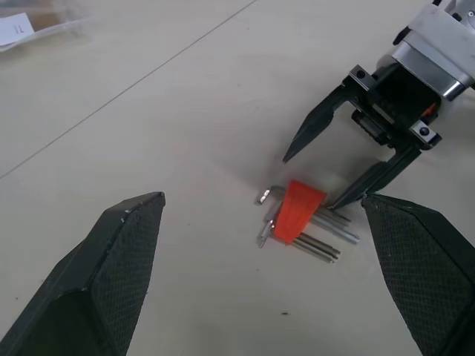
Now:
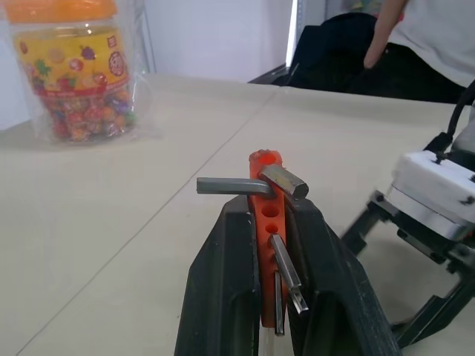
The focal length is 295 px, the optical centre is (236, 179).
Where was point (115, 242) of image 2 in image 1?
[191, 36]
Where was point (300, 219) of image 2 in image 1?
on the gripper
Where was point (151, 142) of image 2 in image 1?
out of view
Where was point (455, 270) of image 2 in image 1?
moved
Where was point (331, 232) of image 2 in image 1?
on the gripper
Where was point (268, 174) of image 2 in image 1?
moved
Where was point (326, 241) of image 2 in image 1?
on the gripper
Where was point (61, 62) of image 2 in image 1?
out of view
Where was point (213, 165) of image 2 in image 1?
out of view
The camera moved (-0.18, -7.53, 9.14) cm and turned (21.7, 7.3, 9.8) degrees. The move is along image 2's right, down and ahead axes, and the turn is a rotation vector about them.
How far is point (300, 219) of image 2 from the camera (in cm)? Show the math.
In image 1: it moves with the camera, so can't triangulate
Estimated depth: about 7.3 cm
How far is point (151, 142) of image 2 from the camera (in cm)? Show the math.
In image 1: out of view, so can't triangulate
Estimated depth: about 43.5 cm
